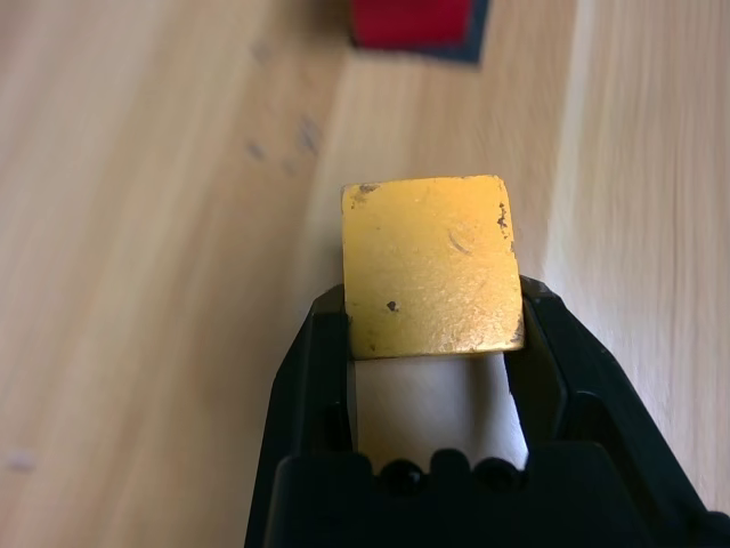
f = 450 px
**Question:** Find the true width of the yellow block. Use m. Reply in plain English.
**Answer:** 0.04 meters, roughly.

**Question:** At what distance from the camera does the yellow block appear, in m? Reply in plain English.
**Answer:** The camera is 0.11 meters from the yellow block.

